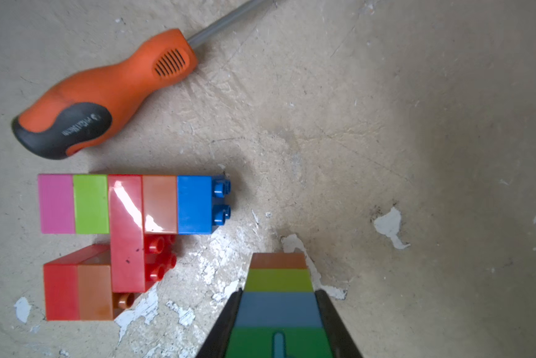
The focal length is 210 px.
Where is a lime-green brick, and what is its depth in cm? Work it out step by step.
Location: (90, 184)
Edge pixels: (90, 174), (92, 233)
Apparent size = sqrt((92 - 90)^2 + (233 - 174)^2) = 59 px
True size ≈ 3.1 cm
Distance from the camera = focal length * true size / apparent size = 210 * 3.1 / 59 = 11.0 cm
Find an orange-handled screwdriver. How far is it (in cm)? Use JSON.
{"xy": [84, 110], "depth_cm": 11.4}
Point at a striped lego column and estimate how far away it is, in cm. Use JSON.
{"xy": [277, 338], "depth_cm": 6.5}
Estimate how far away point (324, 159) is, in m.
0.148
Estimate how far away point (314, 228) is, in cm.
15.1
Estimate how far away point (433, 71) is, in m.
0.146
